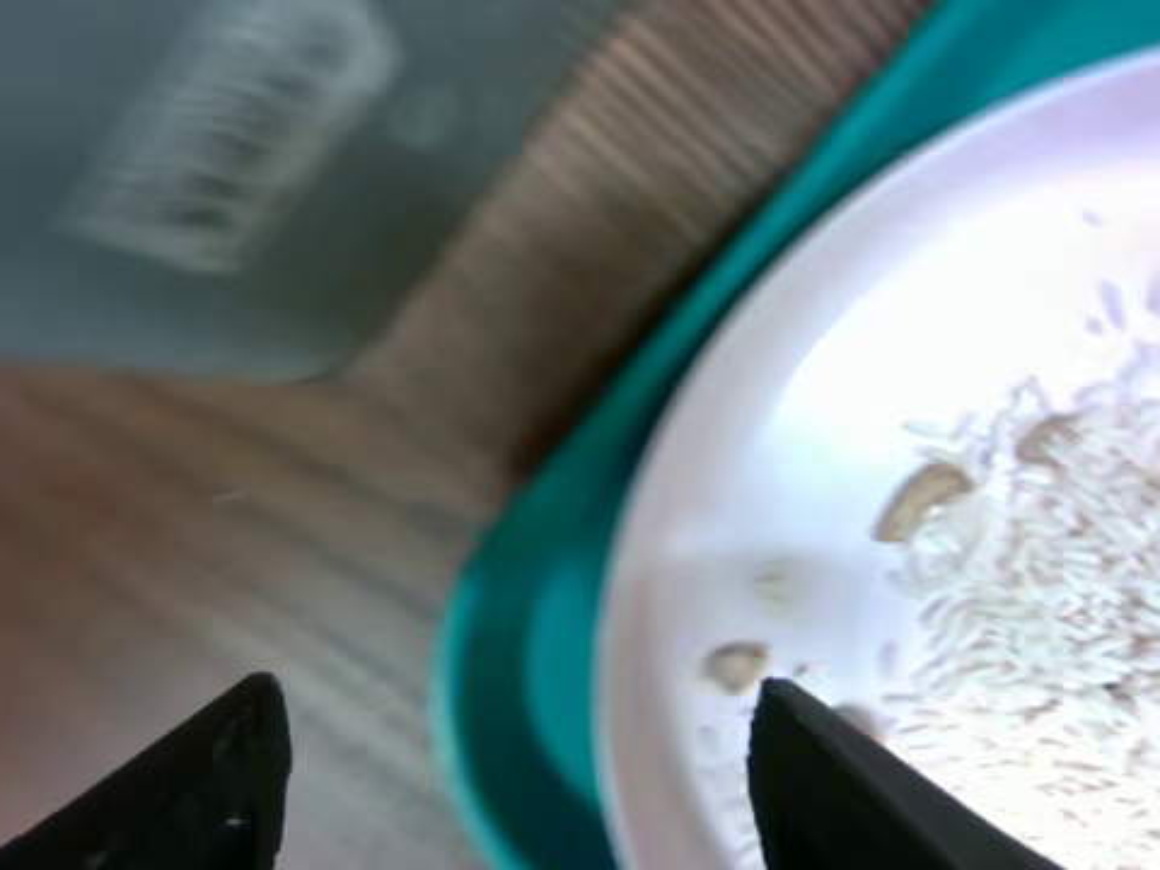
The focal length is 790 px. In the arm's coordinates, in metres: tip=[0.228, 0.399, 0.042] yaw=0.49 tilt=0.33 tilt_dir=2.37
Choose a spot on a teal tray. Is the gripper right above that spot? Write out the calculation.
Teal tray: at (987, 47)
Spot straight below the gripper: (542, 601)
Offset right in the image: about 0.069 m
Offset up in the image: about 0.090 m
Image right, in the arm's axes = (cos(yaw), sin(yaw)) = (cos(0.49), sin(0.49)) = (0.882, 0.471)
Image up, in the arm's axes = (-sin(yaw), cos(yaw)) = (-0.471, 0.882)
Move = offset right * image right + offset up * image up = 0.069 * (0.882, 0.471) + 0.090 * (-0.471, 0.882) = (0.018, 0.112) m
Target = tip + move = (0.228, 0.399) + (0.018, 0.112) = (0.246, 0.511) m
Length of the move = sqrt(0.018^2 + 0.112^2) = 0.113 m
Lined up (within 0.02 m)? 0.113 >= 0.02, so no
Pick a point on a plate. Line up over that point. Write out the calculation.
Plate: at (1105, 194)
Spot straight below the gripper: (542, 601)
Offset right in the image: about 0.083 m
Offset up in the image: about 0.067 m
Image right, in the arm's axes = (cos(yaw), sin(yaw)) = (cos(0.49), sin(0.49)) = (0.882, 0.471)
Image up, in the arm's axes = (-sin(yaw), cos(yaw)) = (-0.471, 0.882)
Move = offset right * image right + offset up * image up = 0.083 * (0.882, 0.471) + 0.067 * (-0.471, 0.882) = (0.042, 0.098) m
Target = tip + move = (0.228, 0.399) + (0.042, 0.098) = (0.270, 0.497) m
Length of the move = sqrt(0.042^2 + 0.098^2) = 0.107 m
Lined up already (within 0.02 m)? 0.107 >= 0.02, so no
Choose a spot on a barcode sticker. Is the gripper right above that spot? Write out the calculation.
Barcode sticker: at (283, 64)
Spot straight below the gripper: (542, 601)
Offset right in the image: about -0.021 m
Offset up in the image: about 0.071 m
Image right, in the arm's axes = (cos(yaw), sin(yaw)) = (cos(0.49), sin(0.49)) = (0.882, 0.471)
Image up, in the arm's axes = (-sin(yaw), cos(yaw)) = (-0.471, 0.882)
Move = offset right * image right + offset up * image up = -0.021 * (0.882, 0.471) + 0.071 * (-0.471, 0.882) = (-0.052, 0.053) m
Target = tip + move = (0.228, 0.399) + (-0.052, 0.053) = (0.176, 0.452) m
Length of the move = sqrt((-0.052)^2 + 0.053^2) = 0.074 m
Lined up (within 0.02 m)? 0.074 >= 0.02, so no
